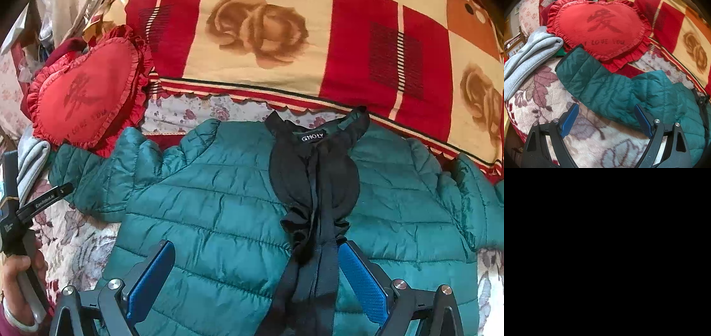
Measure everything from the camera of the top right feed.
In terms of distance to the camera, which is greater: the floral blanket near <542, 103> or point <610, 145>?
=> the floral blanket near <542, 103>
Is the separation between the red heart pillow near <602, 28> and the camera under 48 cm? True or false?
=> true
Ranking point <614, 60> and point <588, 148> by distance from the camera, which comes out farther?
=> point <614, 60>
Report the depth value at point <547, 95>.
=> 17.7 cm
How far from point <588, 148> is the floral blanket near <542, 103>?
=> 16.4 cm
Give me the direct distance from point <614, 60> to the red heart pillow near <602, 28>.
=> 12.6 cm
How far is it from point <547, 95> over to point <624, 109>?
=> 21.0 cm
